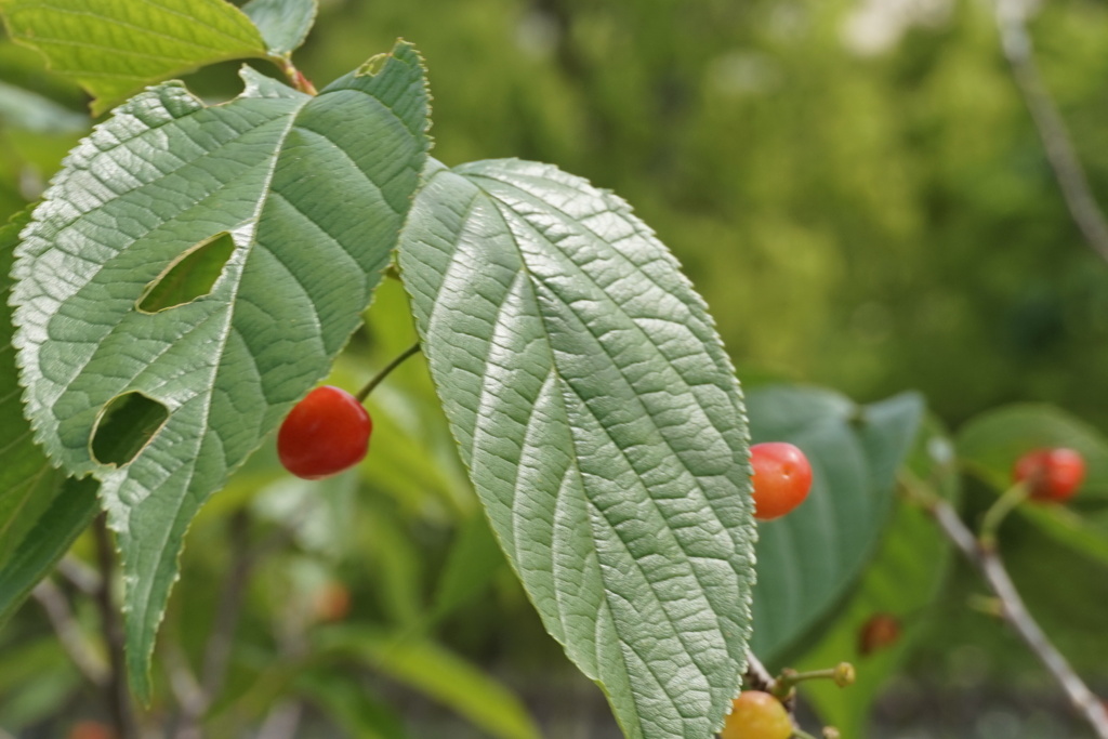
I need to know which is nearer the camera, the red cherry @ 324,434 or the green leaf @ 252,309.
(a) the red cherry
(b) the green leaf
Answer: (b)
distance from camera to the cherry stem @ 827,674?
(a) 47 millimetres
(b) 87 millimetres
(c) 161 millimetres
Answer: (c)
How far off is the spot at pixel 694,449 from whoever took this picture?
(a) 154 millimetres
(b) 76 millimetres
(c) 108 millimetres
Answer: (a)
